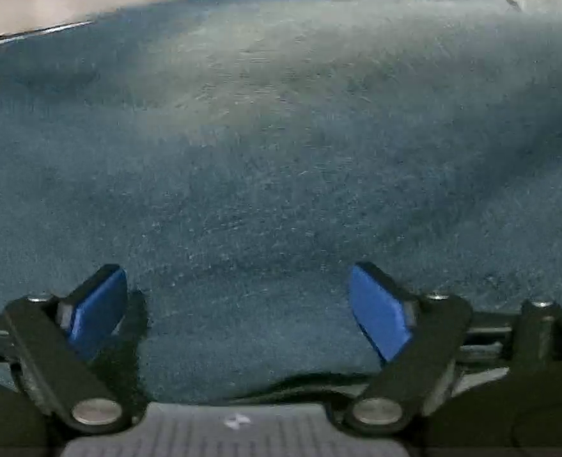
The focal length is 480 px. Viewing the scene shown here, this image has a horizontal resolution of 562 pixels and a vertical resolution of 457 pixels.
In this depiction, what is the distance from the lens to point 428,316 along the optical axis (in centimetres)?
9.9

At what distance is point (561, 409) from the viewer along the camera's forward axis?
61 mm

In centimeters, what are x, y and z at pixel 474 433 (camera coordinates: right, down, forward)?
(2.8, 3.0, 6.0)

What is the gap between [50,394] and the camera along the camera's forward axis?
0.067 meters

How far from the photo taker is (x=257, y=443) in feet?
0.197

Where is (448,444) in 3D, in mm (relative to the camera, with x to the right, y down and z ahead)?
(23, 30, 58)

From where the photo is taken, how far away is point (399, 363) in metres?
0.080

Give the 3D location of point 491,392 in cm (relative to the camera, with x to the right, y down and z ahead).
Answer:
(3.3, 2.6, 6.7)

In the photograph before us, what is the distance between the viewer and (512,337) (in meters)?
0.092

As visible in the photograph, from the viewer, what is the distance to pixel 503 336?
95 millimetres

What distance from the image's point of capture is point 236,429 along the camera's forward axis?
6.2 centimetres

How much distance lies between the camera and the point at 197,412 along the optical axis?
0.065m
